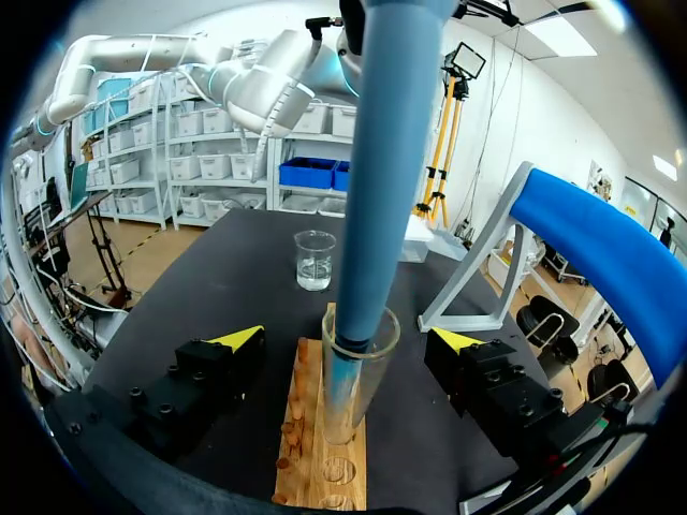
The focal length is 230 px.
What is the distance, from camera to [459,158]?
6.759 ft

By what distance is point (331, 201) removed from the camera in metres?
2.106

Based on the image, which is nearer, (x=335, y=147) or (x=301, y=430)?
(x=301, y=430)

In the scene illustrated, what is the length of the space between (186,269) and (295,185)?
139.8 cm

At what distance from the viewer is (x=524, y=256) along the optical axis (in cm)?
25.0

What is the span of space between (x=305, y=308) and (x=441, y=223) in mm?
2363

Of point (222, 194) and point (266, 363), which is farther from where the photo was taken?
point (222, 194)

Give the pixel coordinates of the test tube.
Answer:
(346,392)

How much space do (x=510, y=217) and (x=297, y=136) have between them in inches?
63.69

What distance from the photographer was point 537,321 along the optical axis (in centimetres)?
78.6

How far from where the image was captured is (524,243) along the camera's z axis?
0.779 ft

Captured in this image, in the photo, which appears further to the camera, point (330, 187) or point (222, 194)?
point (222, 194)

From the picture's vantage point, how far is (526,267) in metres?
1.677

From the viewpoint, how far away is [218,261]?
1.308 feet

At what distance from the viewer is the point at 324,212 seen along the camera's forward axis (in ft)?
5.910

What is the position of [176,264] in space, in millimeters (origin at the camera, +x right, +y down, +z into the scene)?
(-348, 28, 362)

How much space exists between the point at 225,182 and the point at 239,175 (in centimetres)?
14.5

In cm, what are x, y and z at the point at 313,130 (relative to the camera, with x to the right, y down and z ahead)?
(-24.9, -87.4, 146.8)
